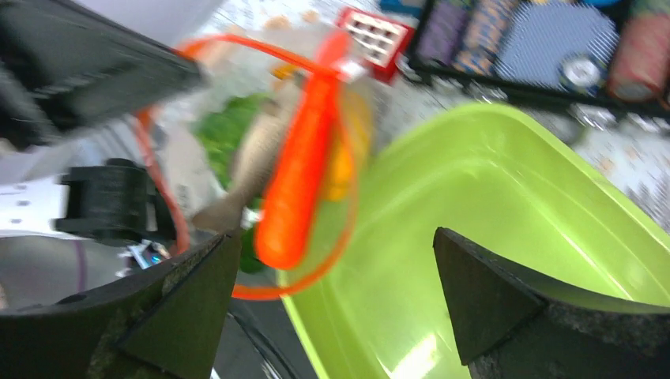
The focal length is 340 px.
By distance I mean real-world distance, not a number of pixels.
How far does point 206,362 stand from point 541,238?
330mm

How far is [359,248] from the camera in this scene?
389mm

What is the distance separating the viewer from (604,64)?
1.080ft

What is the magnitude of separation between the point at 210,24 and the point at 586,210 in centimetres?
56.5

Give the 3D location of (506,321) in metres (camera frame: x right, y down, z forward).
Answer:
(0.042, 0.032, 0.085)

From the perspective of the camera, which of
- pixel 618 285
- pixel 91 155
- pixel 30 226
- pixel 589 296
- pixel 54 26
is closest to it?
pixel 589 296

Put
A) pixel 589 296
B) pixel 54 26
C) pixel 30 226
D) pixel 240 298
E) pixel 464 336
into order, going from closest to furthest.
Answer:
pixel 589 296, pixel 464 336, pixel 54 26, pixel 30 226, pixel 240 298

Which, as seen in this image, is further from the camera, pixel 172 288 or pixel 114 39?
pixel 114 39

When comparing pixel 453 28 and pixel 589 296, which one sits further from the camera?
pixel 453 28

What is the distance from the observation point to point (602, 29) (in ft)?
1.11

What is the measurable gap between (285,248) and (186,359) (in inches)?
5.96

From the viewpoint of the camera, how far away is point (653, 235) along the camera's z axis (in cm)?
24.5

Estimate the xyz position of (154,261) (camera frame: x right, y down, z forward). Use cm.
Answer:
(-25.5, 9.5, 47.1)

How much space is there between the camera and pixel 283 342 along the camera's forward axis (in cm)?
39.1

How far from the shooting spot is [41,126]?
6.58 inches

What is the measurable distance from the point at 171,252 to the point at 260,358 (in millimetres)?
183

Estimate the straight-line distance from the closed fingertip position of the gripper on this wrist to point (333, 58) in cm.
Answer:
11.6

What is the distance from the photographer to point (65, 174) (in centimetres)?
34.6

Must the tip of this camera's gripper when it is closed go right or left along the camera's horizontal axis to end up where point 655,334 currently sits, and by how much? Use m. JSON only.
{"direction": "right", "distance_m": 0.044}

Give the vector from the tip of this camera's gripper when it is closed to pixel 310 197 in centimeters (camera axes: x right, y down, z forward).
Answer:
(-1.9, -1.5, 9.3)

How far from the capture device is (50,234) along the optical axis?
1.103 feet

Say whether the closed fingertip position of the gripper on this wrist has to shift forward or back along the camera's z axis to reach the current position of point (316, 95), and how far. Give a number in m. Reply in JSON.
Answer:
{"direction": "forward", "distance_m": 0.063}

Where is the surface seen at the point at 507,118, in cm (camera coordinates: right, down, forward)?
(14.7, -6.6, 29.6)

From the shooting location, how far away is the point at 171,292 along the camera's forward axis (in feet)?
0.29

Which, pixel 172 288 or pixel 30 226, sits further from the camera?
pixel 30 226

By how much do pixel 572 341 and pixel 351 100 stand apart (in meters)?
0.20

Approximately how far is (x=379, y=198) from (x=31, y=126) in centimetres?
28.8
